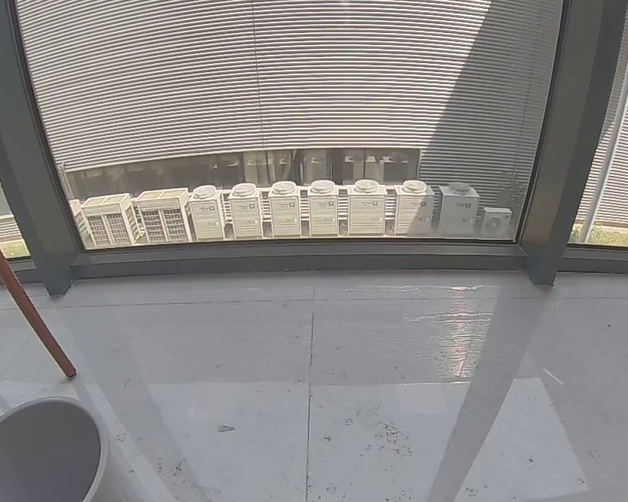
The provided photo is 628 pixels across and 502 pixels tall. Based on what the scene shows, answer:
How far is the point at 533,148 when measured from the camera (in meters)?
0.99

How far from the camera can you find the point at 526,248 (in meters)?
1.06

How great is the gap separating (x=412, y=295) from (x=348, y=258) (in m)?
0.20

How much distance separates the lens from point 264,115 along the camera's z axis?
981mm

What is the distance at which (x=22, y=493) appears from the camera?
0.43 m

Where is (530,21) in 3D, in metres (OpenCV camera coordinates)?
(0.520, -0.591, 0.835)

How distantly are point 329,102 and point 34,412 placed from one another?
2.922 feet

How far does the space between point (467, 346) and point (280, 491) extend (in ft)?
1.65

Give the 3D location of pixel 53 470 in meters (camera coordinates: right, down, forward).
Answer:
(-0.414, 0.321, 0.474)

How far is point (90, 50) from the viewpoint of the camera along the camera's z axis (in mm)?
889

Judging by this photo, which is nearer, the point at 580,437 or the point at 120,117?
the point at 580,437

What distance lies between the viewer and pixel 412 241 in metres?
1.11

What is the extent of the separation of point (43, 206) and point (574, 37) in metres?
1.45

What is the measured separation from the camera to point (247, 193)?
107.9 centimetres

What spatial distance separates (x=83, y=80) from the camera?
3.038 ft

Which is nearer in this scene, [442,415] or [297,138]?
[442,415]

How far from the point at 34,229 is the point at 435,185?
1.11 metres

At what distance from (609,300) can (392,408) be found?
0.74 meters

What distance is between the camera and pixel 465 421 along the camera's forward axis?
630 millimetres

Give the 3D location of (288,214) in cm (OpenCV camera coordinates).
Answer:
(-7.3, -10.4, 110.4)

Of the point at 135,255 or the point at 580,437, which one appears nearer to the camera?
the point at 580,437
